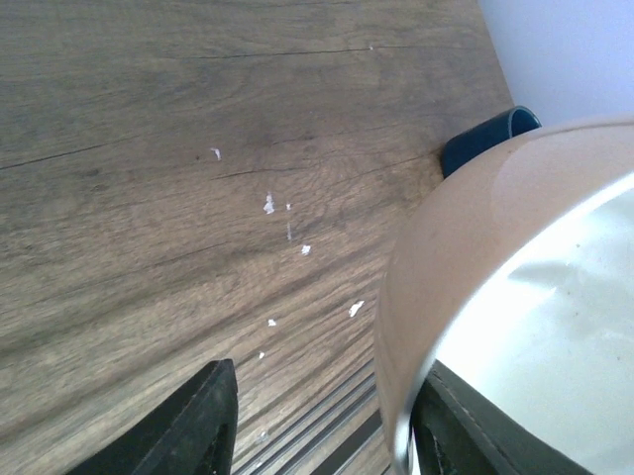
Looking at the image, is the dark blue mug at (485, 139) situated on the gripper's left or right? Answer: Right, that's it.
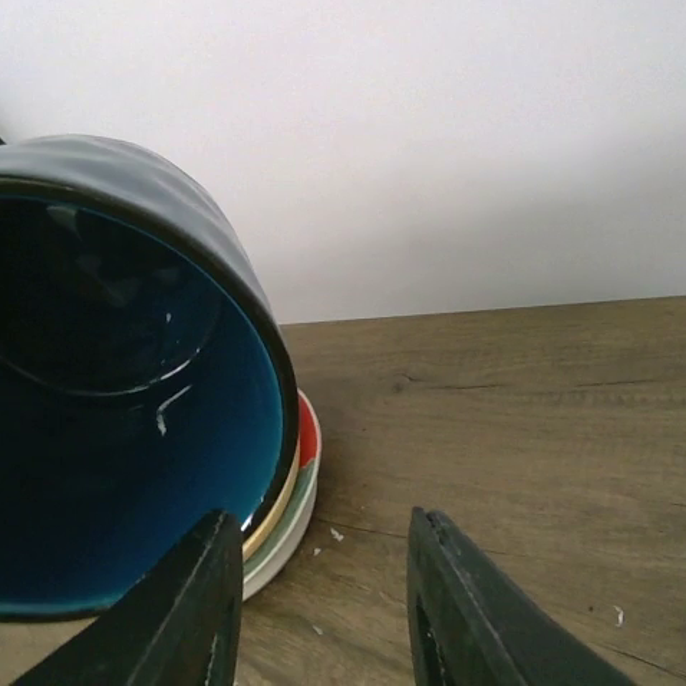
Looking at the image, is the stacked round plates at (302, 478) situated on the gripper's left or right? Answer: Left, that's it.
